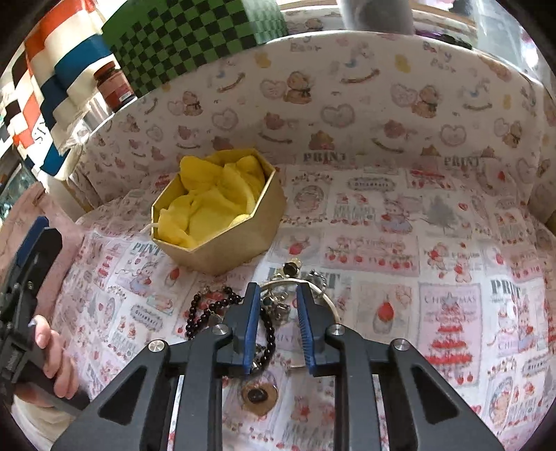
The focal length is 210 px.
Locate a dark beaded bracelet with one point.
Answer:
(212, 306)

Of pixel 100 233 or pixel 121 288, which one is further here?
pixel 100 233

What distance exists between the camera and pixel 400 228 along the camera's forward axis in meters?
0.15

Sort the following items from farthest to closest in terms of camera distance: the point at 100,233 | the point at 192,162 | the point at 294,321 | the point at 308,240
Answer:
the point at 100,233, the point at 192,162, the point at 308,240, the point at 294,321

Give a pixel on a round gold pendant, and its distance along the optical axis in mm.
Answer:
[259, 396], 102 mm

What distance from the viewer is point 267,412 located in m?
0.10

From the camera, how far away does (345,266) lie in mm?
143

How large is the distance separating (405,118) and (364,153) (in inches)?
2.61

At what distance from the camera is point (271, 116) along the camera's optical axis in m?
0.21

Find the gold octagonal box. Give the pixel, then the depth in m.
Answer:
(222, 250), 0.151 m

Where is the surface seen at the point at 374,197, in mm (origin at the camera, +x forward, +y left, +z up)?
(173, -85, 33)

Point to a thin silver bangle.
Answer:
[333, 307]

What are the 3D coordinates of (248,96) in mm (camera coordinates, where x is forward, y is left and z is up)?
(196, 32, 151)

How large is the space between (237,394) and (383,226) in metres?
0.16

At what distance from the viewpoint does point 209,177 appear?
0.22 m

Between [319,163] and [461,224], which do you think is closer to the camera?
[461,224]

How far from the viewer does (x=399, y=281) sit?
0.411 feet

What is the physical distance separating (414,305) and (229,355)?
11.7 centimetres

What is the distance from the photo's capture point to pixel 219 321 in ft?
0.46

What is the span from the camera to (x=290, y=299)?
141 mm

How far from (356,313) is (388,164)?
16.0cm
